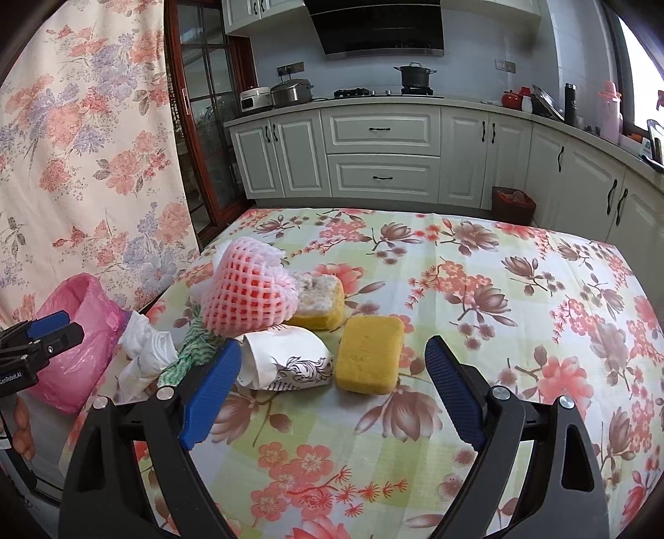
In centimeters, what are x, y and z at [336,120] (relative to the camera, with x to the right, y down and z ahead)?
(1.6, -95.8, 139.1)

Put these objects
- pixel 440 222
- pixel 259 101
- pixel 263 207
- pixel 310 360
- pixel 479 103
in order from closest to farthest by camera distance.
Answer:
pixel 310 360
pixel 440 222
pixel 479 103
pixel 259 101
pixel 263 207

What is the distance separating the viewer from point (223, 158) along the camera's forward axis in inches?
73.75

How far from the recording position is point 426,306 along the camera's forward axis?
255 millimetres

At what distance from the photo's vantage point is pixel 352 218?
16.51 inches

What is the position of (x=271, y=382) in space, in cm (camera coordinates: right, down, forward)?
(-4.7, 8.2, 17.7)

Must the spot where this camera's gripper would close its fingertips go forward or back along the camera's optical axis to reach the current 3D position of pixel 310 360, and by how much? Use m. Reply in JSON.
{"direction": "forward", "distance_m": 0.061}

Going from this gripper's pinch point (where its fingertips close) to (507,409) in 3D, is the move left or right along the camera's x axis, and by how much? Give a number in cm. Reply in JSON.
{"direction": "right", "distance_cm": 5.4}

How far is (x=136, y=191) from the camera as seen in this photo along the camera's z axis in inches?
19.19

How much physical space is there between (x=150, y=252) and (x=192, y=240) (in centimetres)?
15.5

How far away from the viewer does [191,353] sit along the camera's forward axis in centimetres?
21.0

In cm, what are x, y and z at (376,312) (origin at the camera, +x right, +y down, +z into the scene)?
(4.4, 4.0, 26.0)

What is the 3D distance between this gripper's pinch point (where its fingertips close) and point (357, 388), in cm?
7.2

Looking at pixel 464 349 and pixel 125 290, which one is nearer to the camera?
pixel 464 349

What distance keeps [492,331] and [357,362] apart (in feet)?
0.474

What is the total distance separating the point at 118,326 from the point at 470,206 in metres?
1.770

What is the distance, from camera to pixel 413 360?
8.28 inches

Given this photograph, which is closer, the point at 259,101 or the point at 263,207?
the point at 259,101

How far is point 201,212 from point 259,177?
23.39 inches

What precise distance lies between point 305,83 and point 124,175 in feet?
5.198

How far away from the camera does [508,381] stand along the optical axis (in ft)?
0.567

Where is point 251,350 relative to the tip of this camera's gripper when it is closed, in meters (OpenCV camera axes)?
(-0.061, 0.019, 0.044)

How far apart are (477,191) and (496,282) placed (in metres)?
1.422

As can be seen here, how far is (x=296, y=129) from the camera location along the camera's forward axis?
1500mm

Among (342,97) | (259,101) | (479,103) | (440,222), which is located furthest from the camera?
(259,101)

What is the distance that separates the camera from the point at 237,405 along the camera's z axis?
0.640ft

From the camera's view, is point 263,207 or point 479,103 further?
point 263,207
